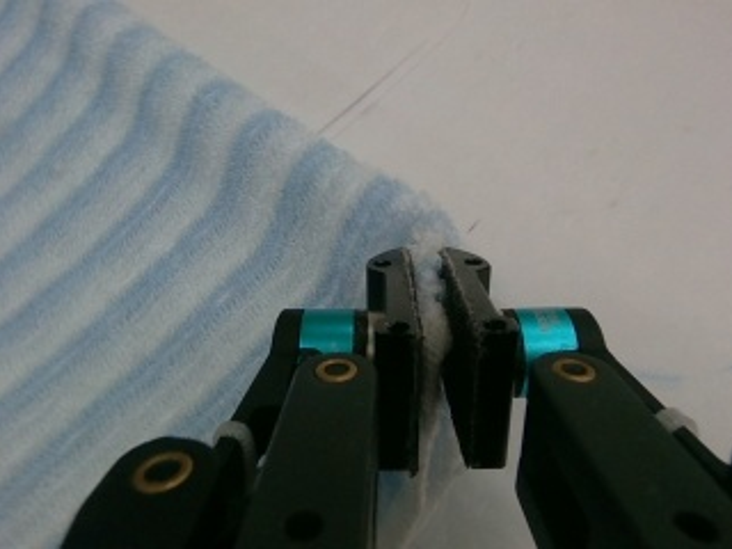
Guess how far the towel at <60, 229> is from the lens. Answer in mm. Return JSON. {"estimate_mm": 139}
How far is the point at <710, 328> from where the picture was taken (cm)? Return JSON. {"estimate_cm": 11.9}
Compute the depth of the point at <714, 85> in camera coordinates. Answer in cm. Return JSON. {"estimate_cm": 15.6}
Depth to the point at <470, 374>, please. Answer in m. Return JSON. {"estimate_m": 0.079}
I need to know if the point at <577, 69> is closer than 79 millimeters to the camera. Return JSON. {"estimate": false}
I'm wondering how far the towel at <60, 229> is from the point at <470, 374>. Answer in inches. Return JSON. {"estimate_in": 4.8}
